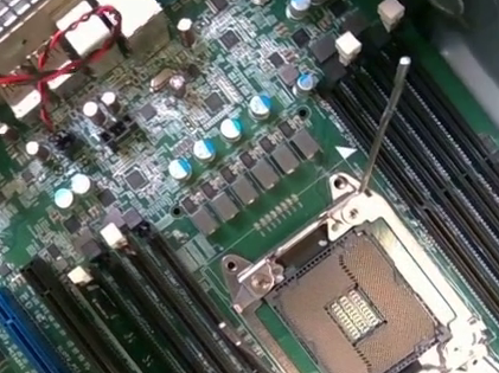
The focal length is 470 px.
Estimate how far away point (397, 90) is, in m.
0.131
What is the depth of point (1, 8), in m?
0.154
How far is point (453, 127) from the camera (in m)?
0.185
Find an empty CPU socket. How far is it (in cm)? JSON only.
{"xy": [363, 319], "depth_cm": 19.6}
